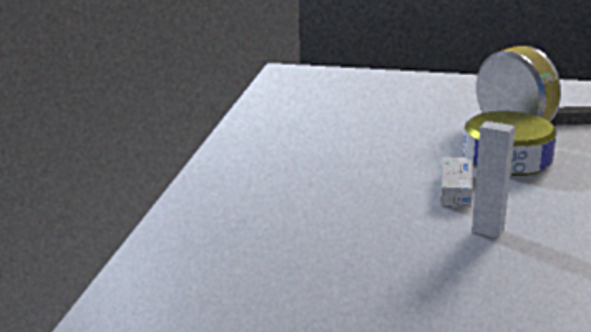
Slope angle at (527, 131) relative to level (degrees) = 1
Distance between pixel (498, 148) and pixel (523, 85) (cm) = 21
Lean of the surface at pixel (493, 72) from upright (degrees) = 1
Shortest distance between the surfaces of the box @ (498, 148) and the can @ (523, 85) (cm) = 19
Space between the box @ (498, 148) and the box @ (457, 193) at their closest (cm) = 3
